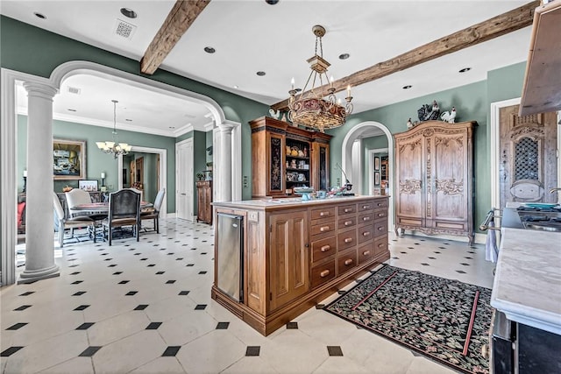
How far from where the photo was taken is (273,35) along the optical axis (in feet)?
10.1

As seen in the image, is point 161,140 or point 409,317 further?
point 161,140

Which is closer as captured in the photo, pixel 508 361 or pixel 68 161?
pixel 508 361

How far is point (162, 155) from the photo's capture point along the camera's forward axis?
8.24 meters

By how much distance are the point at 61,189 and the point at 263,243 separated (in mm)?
7135

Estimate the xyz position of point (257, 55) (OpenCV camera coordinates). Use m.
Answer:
(-0.34, -1.94, 3.57)

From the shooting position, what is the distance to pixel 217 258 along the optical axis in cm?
243

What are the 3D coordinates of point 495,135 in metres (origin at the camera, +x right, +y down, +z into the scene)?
(3.51, -0.84, 3.96)

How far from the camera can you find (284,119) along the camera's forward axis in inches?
226

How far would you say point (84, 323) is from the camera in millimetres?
2045

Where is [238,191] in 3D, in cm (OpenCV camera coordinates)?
(-86, 9, 500)

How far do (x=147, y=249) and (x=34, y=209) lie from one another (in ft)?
5.95

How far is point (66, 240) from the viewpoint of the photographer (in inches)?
197

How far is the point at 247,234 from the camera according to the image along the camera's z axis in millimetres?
2092

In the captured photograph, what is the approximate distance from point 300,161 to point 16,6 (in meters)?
5.05

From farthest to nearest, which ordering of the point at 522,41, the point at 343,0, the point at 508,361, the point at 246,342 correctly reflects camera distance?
the point at 522,41 > the point at 343,0 > the point at 246,342 > the point at 508,361

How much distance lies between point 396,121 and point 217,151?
13.4 feet

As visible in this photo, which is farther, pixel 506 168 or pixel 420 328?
pixel 506 168

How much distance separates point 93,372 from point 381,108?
20.9 feet

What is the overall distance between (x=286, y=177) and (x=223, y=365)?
14.4 ft

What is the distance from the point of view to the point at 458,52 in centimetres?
348

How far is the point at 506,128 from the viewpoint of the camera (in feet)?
12.6

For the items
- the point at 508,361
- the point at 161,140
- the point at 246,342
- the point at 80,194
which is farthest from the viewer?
the point at 161,140
